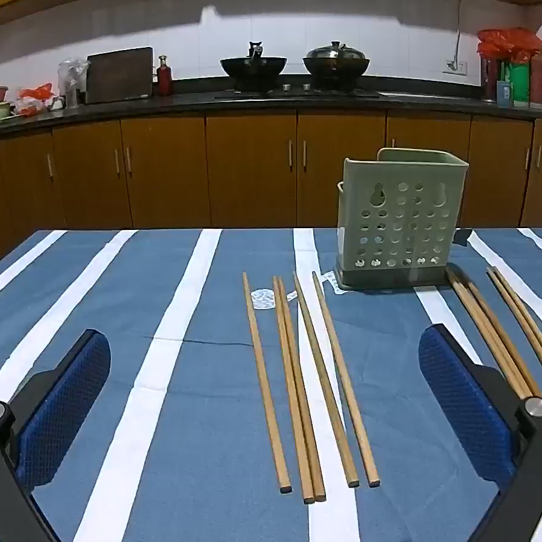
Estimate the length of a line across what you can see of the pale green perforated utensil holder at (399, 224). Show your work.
Real size ≈ 15.1 cm
Opposite edges: (398, 288), (404, 148)
Size in the image = √((404 − 398)² + (288 − 148)²) = 140 px
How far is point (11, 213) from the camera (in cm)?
160.5
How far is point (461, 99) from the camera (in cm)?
165.8
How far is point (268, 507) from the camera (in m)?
0.164
